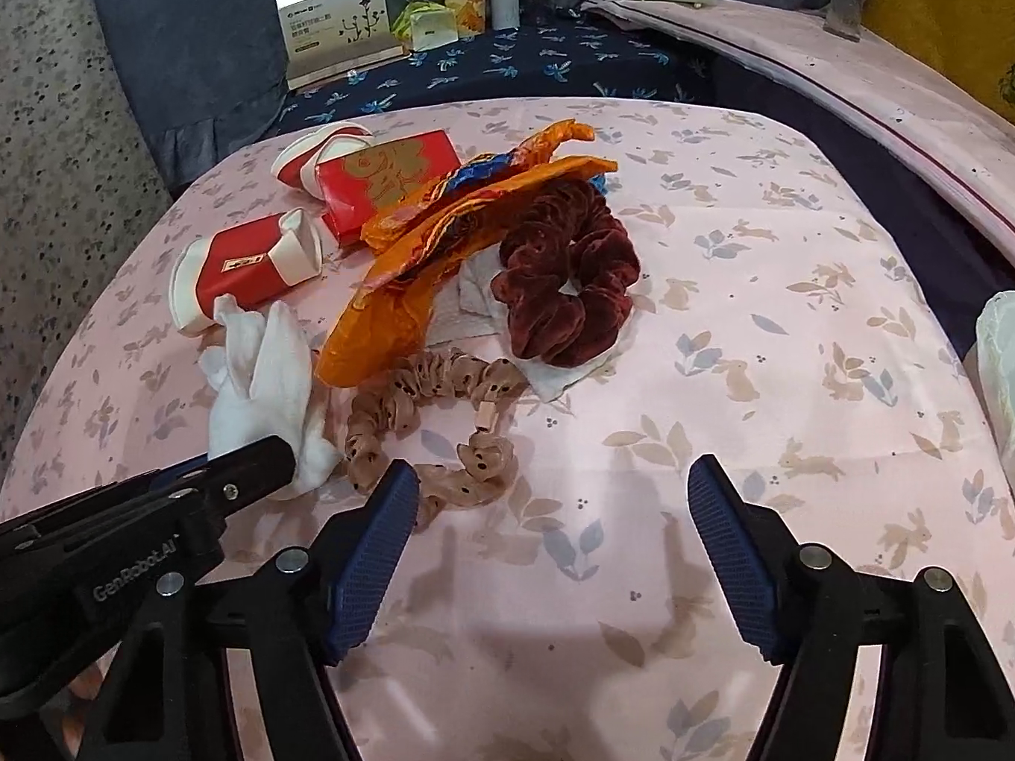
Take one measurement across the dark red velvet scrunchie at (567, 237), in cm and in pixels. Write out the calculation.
Real size ≈ 5.7 cm
Opposite edges: (500, 257), (627, 287)
Apparent size = √((627 − 500)² + (287 − 257)²) = 130 px
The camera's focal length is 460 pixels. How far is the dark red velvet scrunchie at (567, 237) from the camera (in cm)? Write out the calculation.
Depth = focal length × real size / apparent size = 460 × 5.7 / 130 = 20.2 cm
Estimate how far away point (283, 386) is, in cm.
15.4
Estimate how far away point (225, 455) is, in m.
0.118
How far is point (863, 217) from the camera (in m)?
0.274
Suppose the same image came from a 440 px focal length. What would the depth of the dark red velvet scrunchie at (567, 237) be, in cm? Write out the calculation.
Depth = focal length × real size / apparent size = 440 × 5.7 / 130 = 19.3 cm
